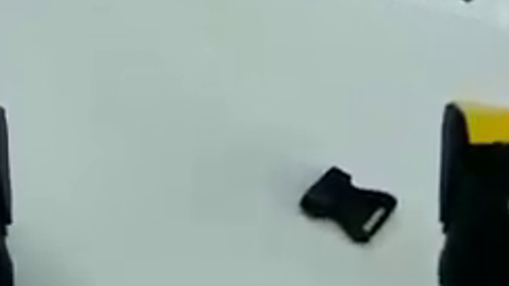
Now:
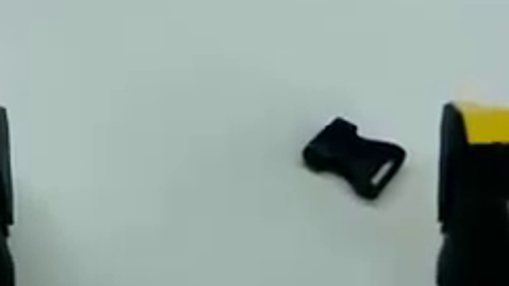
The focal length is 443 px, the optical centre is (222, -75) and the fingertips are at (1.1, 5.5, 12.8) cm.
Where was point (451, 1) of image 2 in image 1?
[445, 43]
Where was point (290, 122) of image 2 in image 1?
[286, 171]
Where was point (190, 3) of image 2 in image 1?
[190, 48]
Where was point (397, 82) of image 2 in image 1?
[389, 131]
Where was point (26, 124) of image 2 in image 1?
[23, 146]
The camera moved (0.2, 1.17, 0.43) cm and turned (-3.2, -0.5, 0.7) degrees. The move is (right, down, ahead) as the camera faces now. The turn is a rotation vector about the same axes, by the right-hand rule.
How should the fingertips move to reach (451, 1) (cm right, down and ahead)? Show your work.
Same point in image 1: (445, 43)
Lens distortion: too large to triangulate
Depth: about 20.8 cm
Right of the camera: about 12.0 cm
Down from the camera: about 4.0 cm
From the fingertips = (right, down, depth) - fingertips = (12.0, 4.0, 20.8) - (1.1, 5.5, 12.8) = (10.9, -1.5, 8.0) cm
If I closed now, would that point be between the fingertips? no
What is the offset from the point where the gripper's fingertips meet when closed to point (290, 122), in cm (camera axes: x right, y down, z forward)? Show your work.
Same point in image 1: (286, 171)
Lens distortion: too large to triangulate
Depth: about 14.5 cm
Right of the camera: about 2.4 cm
Down from the camera: about 7.0 cm
From the fingertips = (right, down, depth) - fingertips = (2.4, 7.0, 14.5) - (1.1, 5.5, 12.8) = (1.3, 1.5, 1.7) cm
If I closed now, would that point be between the fingertips? no
